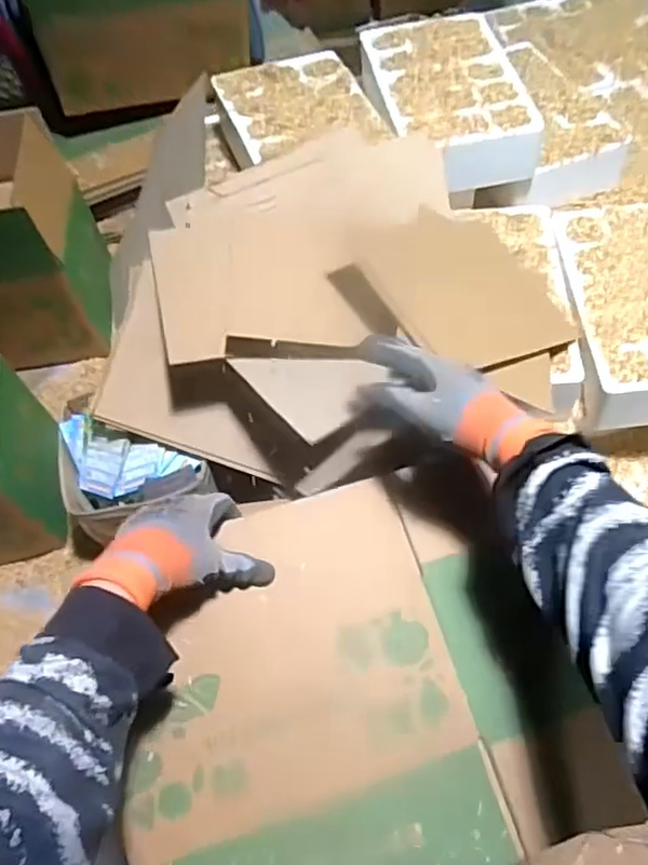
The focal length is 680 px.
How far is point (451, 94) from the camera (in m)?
0.90
